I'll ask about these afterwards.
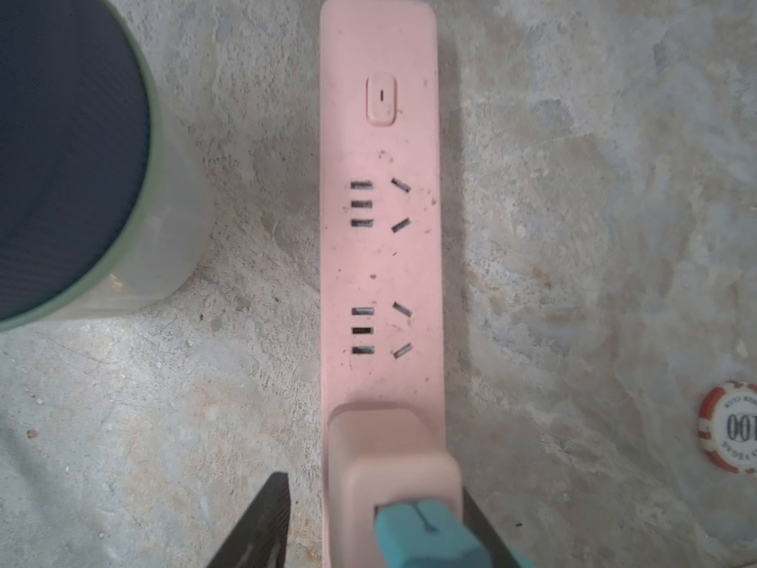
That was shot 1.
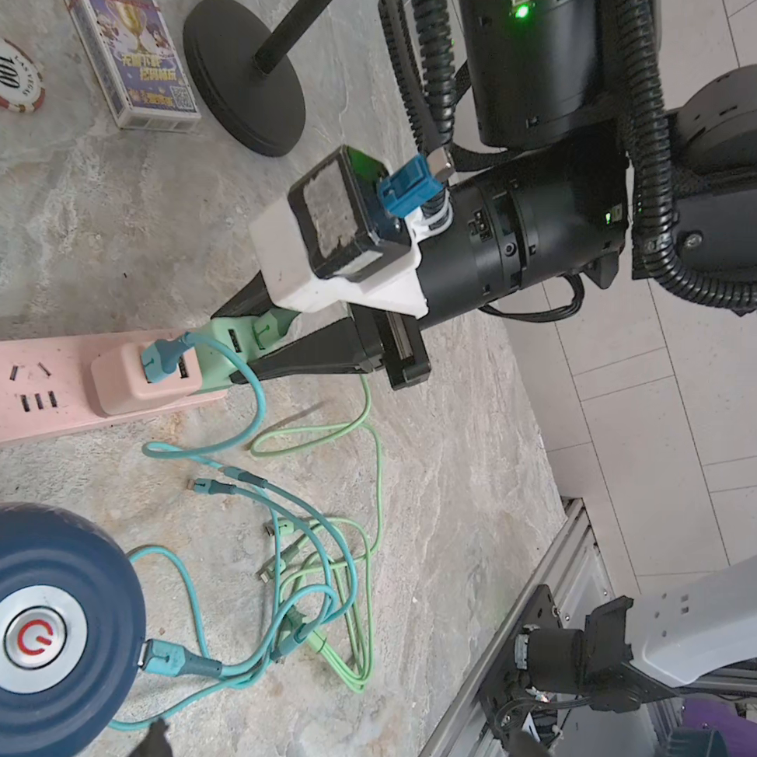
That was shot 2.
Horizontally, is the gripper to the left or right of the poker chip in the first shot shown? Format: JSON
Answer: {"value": "left"}
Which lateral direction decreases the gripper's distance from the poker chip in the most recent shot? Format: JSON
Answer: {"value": "left"}
